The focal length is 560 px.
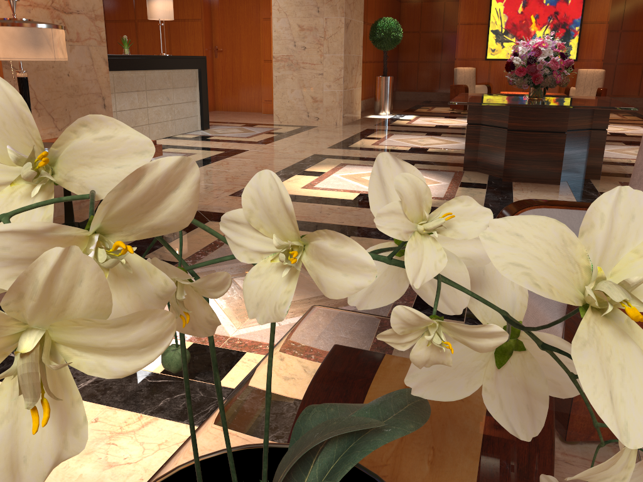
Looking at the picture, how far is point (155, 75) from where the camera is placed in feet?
25.2

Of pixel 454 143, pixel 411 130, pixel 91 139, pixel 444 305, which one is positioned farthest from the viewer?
pixel 411 130

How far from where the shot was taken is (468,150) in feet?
19.0

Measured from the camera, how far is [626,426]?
0.26m

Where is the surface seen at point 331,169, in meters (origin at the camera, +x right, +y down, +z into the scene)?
(0.10, -0.52, 5.86)

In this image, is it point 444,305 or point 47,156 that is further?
point 444,305

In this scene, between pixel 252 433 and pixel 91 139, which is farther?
pixel 252 433

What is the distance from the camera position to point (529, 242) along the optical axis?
308 millimetres

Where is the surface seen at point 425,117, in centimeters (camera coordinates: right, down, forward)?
(212, -208, 1138)

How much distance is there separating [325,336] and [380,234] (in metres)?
2.43

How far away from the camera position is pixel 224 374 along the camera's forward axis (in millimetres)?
2041

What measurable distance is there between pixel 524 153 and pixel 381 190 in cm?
513

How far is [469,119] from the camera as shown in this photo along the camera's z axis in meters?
5.71

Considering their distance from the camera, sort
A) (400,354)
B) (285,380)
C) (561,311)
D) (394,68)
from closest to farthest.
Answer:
(285,380) → (400,354) → (561,311) → (394,68)

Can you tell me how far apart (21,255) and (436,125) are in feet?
33.1

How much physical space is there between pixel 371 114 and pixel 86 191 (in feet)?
38.4

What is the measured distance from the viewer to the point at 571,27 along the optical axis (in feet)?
40.5

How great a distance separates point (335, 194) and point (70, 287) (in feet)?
15.0

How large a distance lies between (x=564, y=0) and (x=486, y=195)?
9.60 m

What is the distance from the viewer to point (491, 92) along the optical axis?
13268mm

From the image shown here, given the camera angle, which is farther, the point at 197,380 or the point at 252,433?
the point at 197,380

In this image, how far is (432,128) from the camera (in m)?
9.42

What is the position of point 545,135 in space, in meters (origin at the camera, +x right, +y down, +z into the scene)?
(2.08, -0.77, 5.16)
